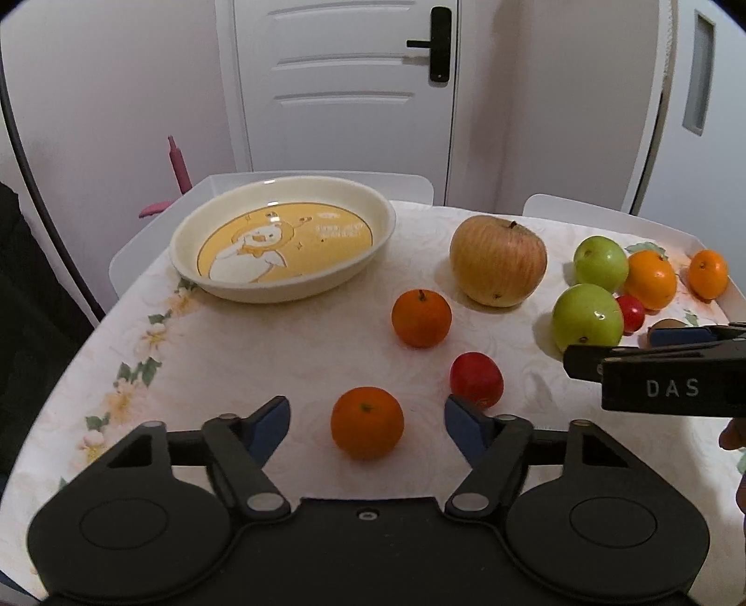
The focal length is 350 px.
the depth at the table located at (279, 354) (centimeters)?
22 cm
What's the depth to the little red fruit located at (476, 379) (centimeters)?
18 cm
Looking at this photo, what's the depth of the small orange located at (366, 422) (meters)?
0.16 m
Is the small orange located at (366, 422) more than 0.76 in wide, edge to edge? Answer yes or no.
yes
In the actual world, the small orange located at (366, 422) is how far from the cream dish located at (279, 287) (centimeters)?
11 cm
